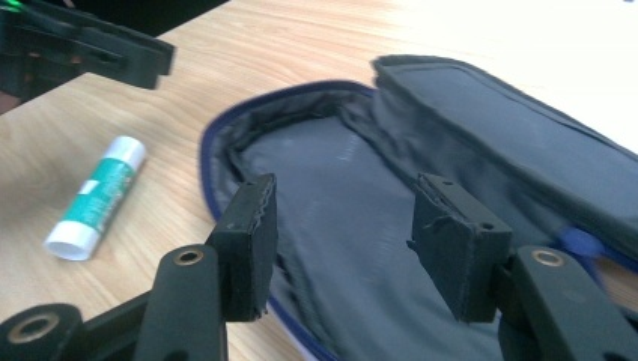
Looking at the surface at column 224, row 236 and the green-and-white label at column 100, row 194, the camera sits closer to the surface at column 224, row 236.
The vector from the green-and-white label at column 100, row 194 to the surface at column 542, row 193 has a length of 0.26 m.
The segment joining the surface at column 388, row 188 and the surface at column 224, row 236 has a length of 0.15 m.
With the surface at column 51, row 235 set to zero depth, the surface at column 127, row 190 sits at 0.05 m.
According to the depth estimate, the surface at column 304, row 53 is 0.36 m from the camera.
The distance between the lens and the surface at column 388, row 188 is 0.21 m.
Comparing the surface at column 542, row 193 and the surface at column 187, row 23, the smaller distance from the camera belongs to the surface at column 542, row 193.
